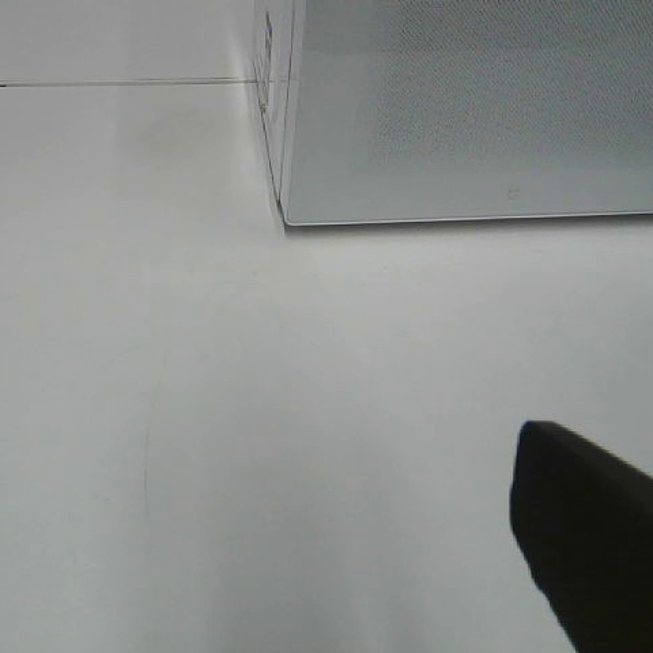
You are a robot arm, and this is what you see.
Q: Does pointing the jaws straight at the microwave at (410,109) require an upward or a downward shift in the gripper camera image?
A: Go up to aim at the microwave.
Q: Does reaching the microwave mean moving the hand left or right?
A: Right, no doubt.
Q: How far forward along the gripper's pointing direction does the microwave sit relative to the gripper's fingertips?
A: 14.9 inches along the approach axis.
